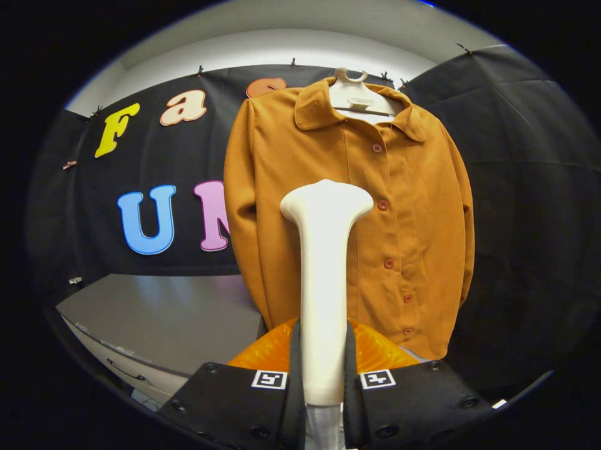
Based on this photo, what's the distance between the grey table seen at (170, 312) and point (451, 137), in centimeters? Say it as you would aloud. One hundred sixteen centimetres.
How far does the camera sit from the shirt seen at (421, 225), in centimeters? Say it as you would aloud. Twenty-nine centimetres.
How far is point (254, 264) to the shirt seen at (421, 225), in centimeters? Say it as you would aloud. Twenty-seven centimetres.
Say the depth of the steamer seen at (325, 262). I need it in centimeters. Say it as you would aloud. Thirteen centimetres.
The grey table seen at (170, 312) — depth, in centimeters? Say it as you would aloud. Twenty-six centimetres.
How much distance separates the camera from point (209, 219), in centimeters? Say it as you would aloud. Seventy-eight centimetres.
